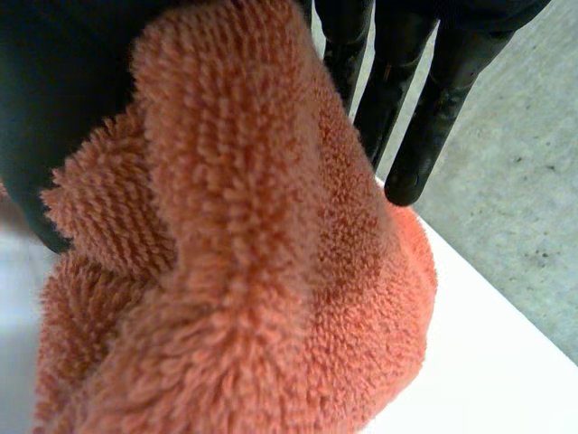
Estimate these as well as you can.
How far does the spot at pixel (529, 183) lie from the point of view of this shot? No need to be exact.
49 cm.
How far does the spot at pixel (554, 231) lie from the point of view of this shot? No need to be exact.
47 cm.
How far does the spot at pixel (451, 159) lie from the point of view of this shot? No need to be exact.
55 cm.
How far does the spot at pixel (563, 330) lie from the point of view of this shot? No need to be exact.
47 cm.
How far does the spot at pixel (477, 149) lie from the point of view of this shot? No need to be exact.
53 cm.
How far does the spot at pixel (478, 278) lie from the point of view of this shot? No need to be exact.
48 cm.
